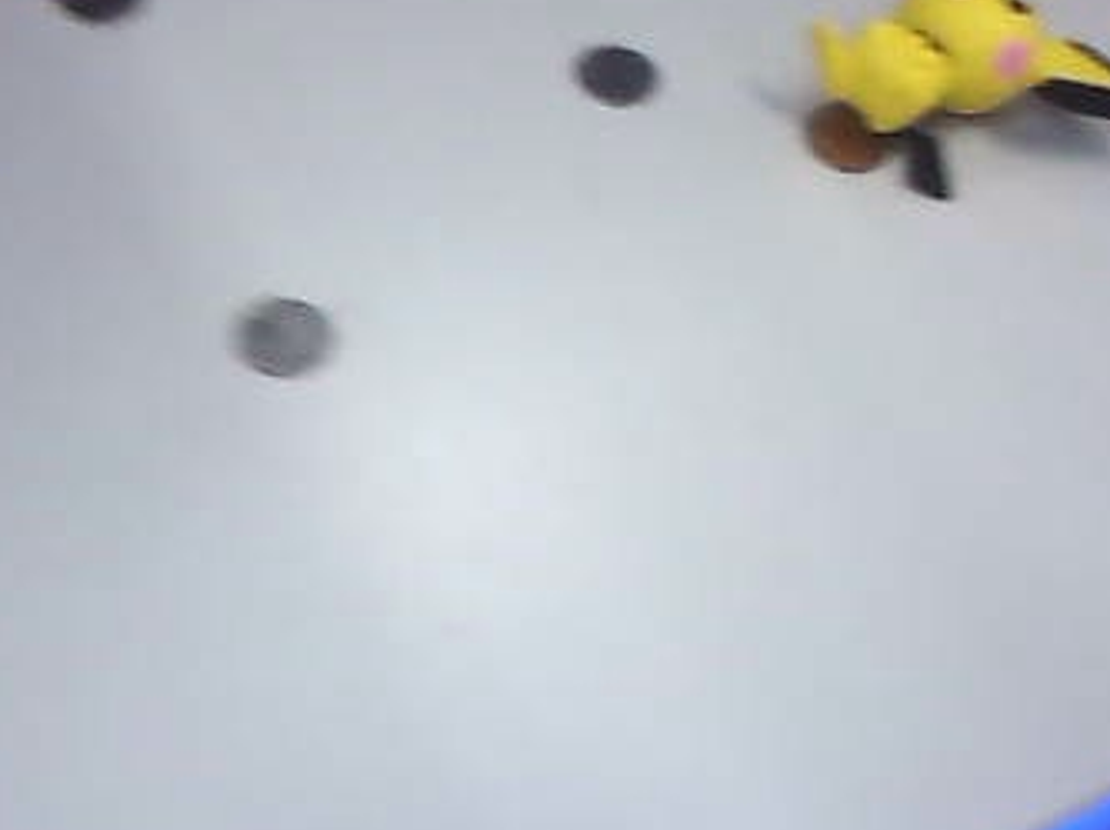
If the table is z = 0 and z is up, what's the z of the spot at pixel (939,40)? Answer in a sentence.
Relative to the table, the height of the spot at pixel (939,40) is 2.2 centimeters.

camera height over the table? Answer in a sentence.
The lens's height over the table is 23.8 centimeters.

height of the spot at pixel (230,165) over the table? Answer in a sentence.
The spot at pixel (230,165) is 0.0 centimeters above the table.

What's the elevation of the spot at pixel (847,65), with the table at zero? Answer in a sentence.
Relative to the table, the height of the spot at pixel (847,65) is 1.7 centimeters.

